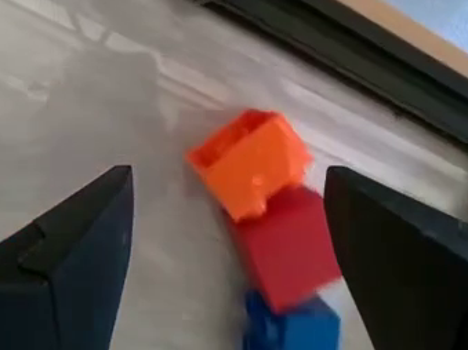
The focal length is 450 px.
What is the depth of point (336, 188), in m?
0.099
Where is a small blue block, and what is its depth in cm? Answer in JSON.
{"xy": [290, 338], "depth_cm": 14.3}
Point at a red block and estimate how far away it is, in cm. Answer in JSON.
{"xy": [285, 244], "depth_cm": 14.3}
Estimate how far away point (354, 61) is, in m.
0.160
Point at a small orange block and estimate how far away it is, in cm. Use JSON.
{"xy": [251, 159], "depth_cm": 13.7}
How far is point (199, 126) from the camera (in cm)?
16.6
